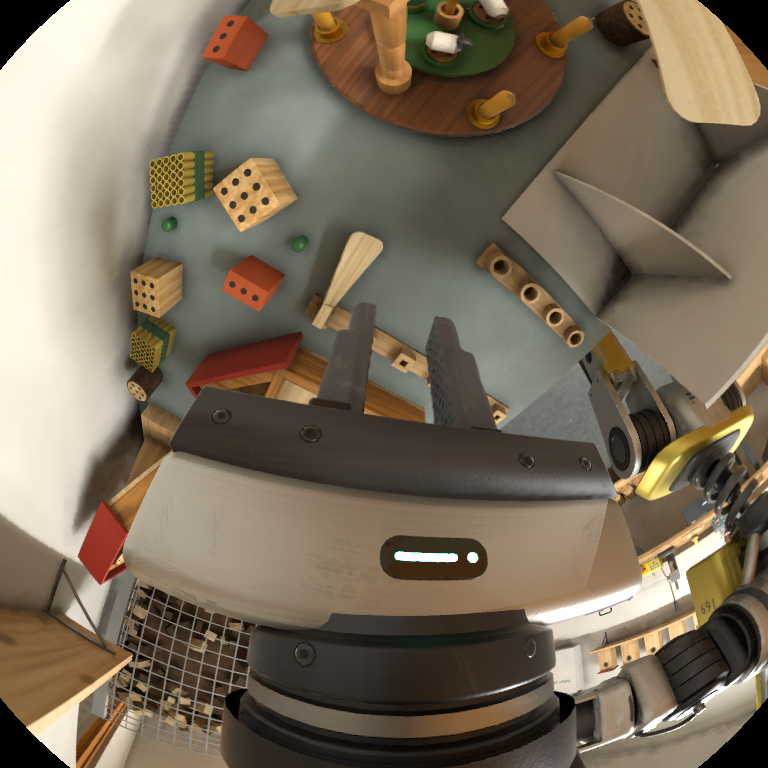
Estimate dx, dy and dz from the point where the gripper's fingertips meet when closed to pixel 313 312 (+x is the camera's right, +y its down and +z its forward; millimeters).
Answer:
(-90, -53, 182)

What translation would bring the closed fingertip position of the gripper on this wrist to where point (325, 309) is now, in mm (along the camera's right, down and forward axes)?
(-73, -52, 164)

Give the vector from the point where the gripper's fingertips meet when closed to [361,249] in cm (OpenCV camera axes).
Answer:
(-3.2, -10.5, 12.8)

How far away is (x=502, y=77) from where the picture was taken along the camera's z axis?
15.5 cm

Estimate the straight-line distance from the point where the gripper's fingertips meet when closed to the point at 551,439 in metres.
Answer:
0.097

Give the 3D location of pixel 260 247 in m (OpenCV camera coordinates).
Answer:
(-0.143, -0.158, 0.301)

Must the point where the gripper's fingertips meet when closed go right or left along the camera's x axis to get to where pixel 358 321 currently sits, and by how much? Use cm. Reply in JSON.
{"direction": "left", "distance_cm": 2.0}

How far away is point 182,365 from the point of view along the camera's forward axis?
41.8cm

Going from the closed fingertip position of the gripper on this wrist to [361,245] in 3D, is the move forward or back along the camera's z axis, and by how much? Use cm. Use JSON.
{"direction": "forward", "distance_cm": 12.4}

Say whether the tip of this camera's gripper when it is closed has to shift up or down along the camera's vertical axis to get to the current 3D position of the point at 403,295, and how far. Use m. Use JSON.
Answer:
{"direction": "up", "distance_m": 0.074}

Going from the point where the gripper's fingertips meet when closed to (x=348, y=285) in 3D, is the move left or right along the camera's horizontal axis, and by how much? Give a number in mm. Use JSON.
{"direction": "left", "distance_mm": 47}

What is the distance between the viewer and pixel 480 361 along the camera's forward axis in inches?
15.38

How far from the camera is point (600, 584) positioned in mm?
40

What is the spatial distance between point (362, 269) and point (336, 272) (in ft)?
0.097

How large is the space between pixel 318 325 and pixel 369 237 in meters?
0.113

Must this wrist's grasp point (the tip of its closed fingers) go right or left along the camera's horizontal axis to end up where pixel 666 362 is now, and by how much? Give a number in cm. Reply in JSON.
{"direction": "right", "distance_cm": 16.7}

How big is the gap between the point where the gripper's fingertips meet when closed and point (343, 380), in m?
0.066

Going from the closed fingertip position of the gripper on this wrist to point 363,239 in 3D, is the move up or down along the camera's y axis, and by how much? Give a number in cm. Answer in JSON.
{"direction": "up", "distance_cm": 11.2}

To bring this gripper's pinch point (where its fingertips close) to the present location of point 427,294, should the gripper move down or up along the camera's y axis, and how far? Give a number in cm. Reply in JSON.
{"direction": "up", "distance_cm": 7.5}

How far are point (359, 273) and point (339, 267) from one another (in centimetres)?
2.6
